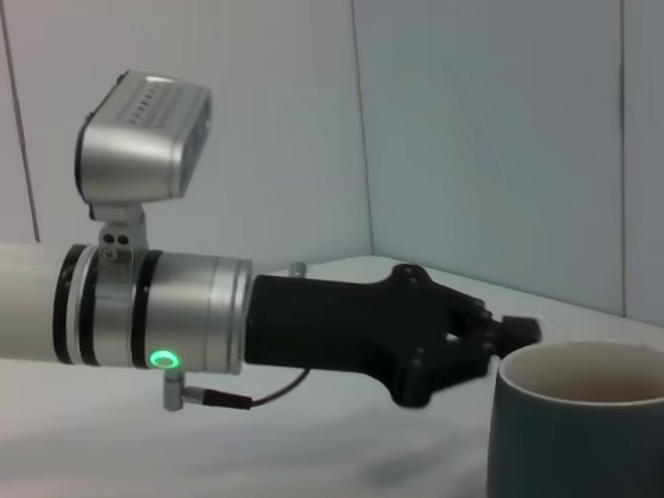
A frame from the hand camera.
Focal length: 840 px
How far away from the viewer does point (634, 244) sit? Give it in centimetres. About 66.5 centimetres.
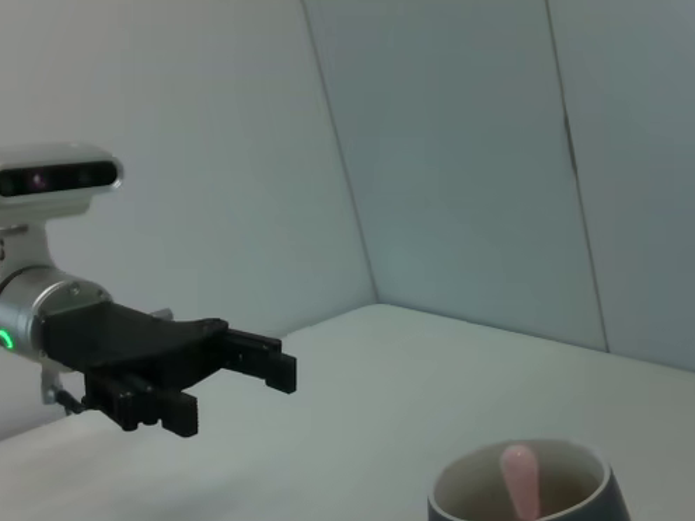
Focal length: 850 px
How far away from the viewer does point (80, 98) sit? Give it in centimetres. About 89.7 centimetres.
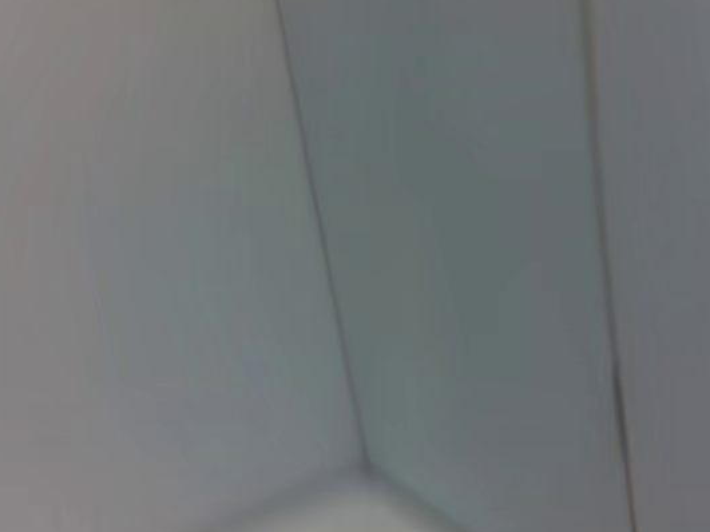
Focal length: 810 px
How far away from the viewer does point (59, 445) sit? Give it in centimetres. About 75.3 centimetres.
